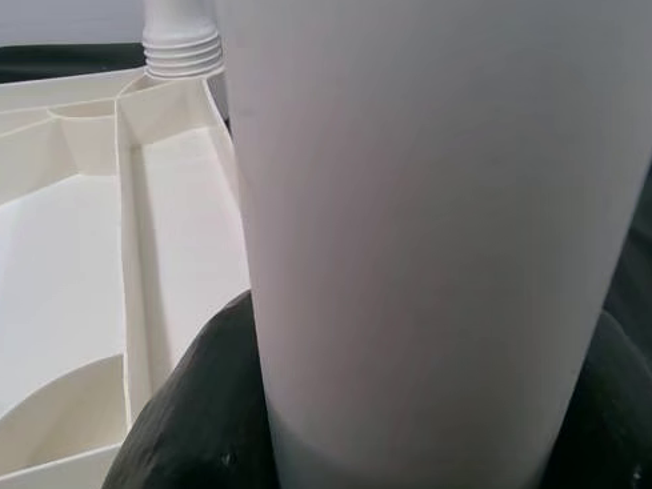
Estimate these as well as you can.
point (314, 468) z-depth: 60 mm
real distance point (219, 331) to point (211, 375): 7 mm
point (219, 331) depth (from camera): 69 mm
